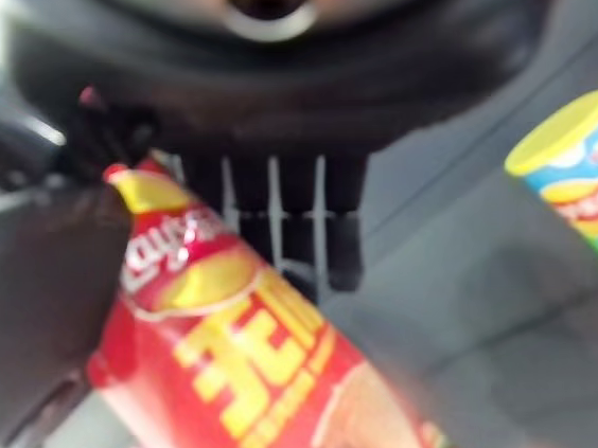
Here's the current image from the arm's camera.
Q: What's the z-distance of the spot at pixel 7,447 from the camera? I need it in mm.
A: Roughly 61 mm.
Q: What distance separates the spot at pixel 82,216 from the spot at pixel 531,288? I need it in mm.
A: Roughly 406 mm.
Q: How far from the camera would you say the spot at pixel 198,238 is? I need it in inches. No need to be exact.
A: Roughly 3 in.
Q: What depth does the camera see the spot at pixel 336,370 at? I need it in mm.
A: Roughly 78 mm.
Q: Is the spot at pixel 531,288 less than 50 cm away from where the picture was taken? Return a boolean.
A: True
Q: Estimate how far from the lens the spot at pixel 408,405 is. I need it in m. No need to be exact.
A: Roughly 0.09 m.
